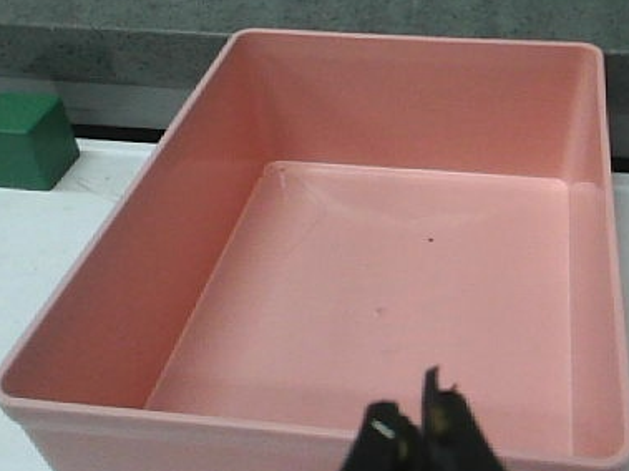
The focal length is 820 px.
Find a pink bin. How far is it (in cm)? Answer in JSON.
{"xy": [362, 211], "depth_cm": 55.2}
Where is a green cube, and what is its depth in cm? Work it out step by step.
Location: (22, 141)
Endpoints: (5, 94), (37, 190)
Apparent size = √((37 - 5)² + (190 - 94)²) = 101 px
True size ≈ 7.2 cm
Distance from the camera = focal length · true size / apparent size = 820 · 7.2 / 101 = 58.5 cm
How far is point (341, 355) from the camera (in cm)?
45.4
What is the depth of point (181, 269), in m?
0.464
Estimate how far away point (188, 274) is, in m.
0.472
